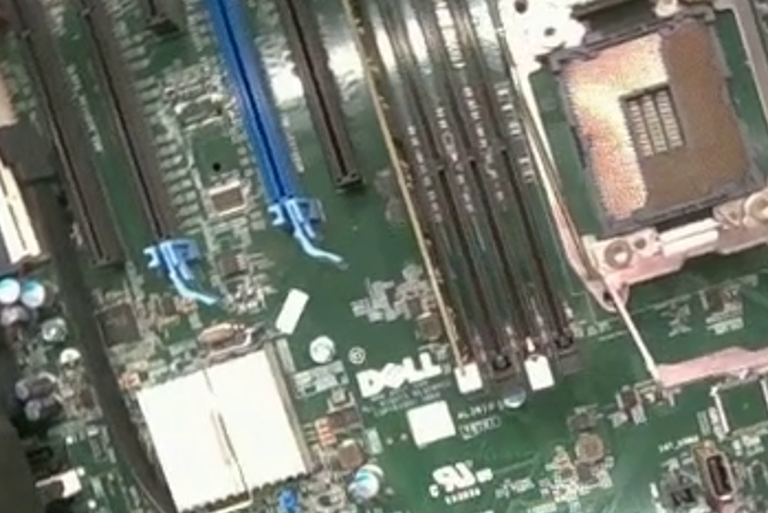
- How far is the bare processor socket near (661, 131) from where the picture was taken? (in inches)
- Around 10.5 inches.
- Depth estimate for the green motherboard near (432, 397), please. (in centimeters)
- About 27.8 centimeters from the camera.
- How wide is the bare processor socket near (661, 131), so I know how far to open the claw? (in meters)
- Somewhere near 0.048 meters.
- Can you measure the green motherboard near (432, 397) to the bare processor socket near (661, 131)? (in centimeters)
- They're about 11.0 centimeters apart.
